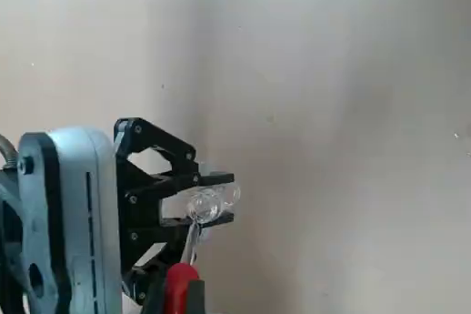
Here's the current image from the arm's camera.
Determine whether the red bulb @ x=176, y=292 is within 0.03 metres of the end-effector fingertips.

Yes

